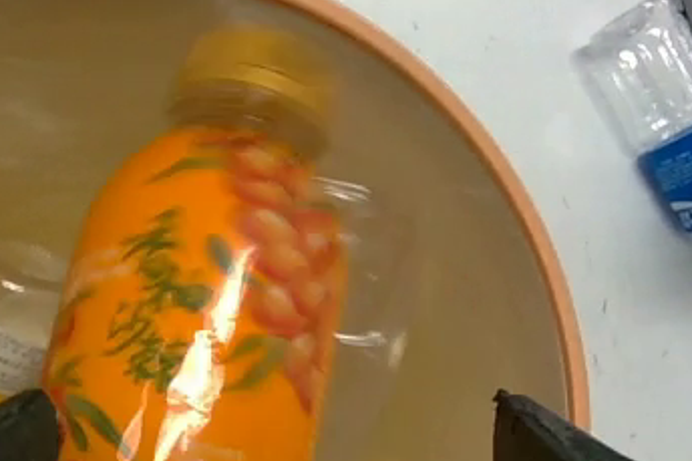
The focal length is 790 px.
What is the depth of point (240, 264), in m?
0.231
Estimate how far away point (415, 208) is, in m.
0.265
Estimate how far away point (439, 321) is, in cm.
27.6
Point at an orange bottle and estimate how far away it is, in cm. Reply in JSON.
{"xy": [206, 282], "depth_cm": 22.6}
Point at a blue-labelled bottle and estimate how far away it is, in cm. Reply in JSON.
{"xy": [648, 77], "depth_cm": 62.3}
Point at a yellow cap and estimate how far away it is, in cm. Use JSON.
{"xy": [260, 57], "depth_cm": 23.8}
